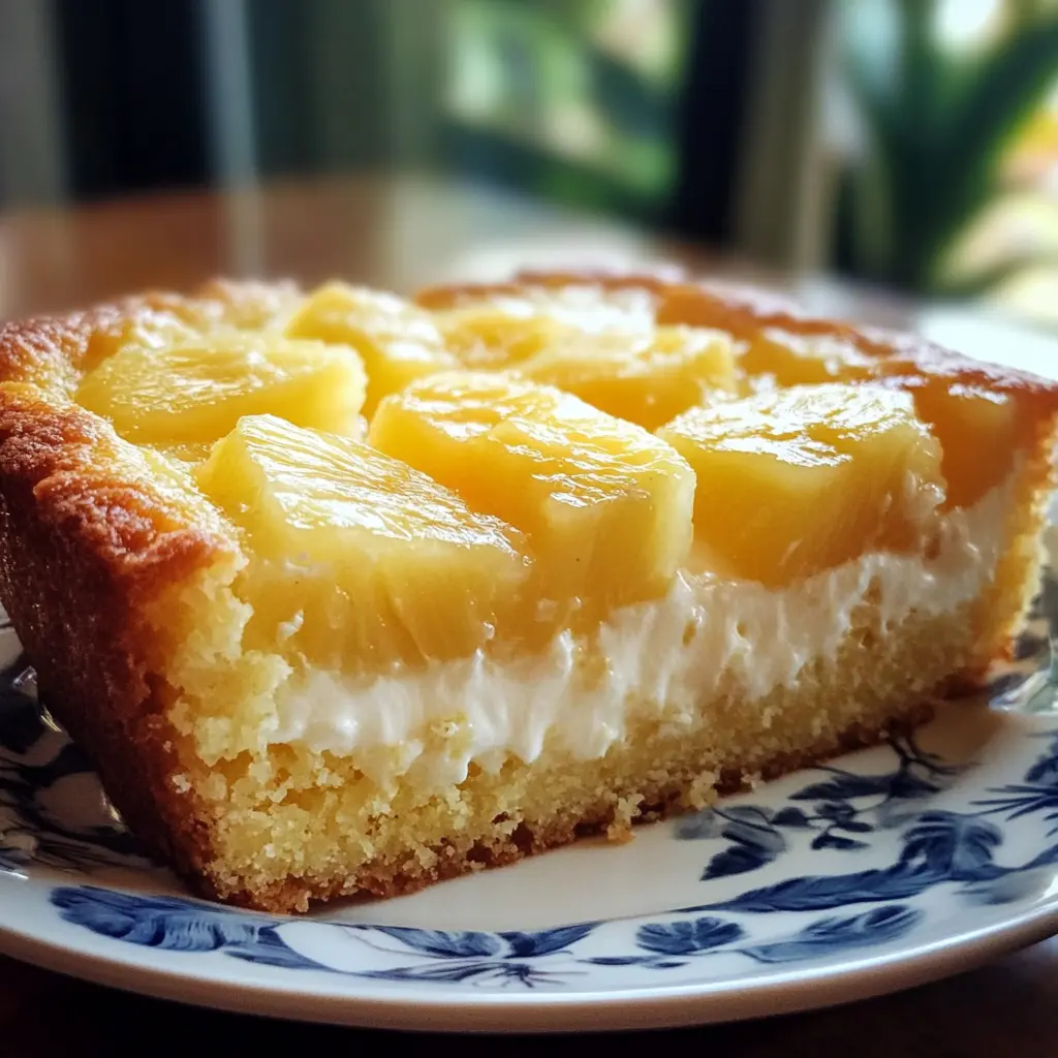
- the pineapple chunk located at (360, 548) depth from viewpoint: 192 mm
